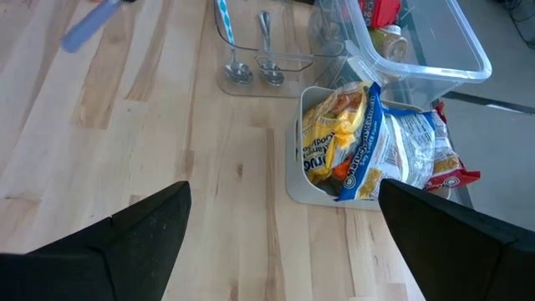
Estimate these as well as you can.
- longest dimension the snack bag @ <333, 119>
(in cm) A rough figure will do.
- 12 cm
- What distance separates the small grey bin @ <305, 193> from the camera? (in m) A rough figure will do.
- 0.33 m
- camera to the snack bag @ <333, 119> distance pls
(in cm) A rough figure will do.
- 31 cm
